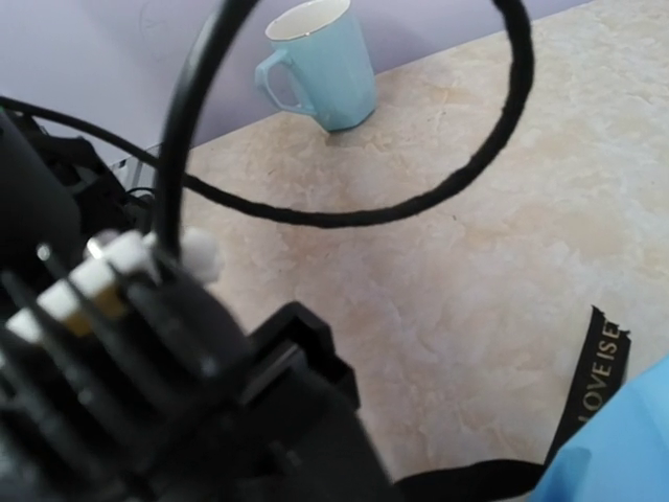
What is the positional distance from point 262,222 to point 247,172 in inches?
3.49

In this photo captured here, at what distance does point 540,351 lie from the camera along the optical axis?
28.8 cm

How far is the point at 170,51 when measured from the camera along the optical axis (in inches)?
22.42

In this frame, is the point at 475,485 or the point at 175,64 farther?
the point at 175,64

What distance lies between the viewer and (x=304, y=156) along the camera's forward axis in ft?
1.666

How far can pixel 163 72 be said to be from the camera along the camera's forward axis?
0.585 meters

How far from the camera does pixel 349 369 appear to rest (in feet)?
0.507

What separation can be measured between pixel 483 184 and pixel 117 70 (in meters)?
0.433

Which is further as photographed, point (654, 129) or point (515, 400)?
point (654, 129)

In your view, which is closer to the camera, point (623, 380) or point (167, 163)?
point (167, 163)

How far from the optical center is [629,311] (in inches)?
11.14

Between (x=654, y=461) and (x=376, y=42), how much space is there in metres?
0.540

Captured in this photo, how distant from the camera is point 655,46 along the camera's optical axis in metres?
0.443

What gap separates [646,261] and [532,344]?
0.092m

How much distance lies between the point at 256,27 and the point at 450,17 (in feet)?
0.731

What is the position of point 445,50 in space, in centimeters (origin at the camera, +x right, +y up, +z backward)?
(12.9, 22.2, -56.1)

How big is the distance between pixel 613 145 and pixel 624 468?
0.288m

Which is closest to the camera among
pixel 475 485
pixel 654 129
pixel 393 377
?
pixel 475 485

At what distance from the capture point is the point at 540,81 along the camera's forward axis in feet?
1.522

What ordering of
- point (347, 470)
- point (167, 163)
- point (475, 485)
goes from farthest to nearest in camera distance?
point (475, 485) > point (347, 470) > point (167, 163)

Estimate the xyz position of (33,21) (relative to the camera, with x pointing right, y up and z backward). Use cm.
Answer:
(-32.6, 25.4, -51.6)

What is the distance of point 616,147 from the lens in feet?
1.226

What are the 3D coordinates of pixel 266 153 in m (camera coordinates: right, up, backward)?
(-0.064, 0.100, -0.536)
